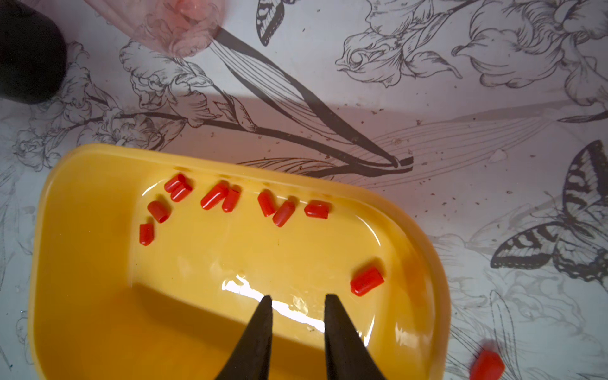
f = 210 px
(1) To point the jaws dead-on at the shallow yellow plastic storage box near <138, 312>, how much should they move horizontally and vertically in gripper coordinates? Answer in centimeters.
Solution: 14.9 centimeters to the left; 9.7 centimeters down
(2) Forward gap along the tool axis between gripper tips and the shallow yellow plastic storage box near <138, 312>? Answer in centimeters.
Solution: 6.4 centimeters
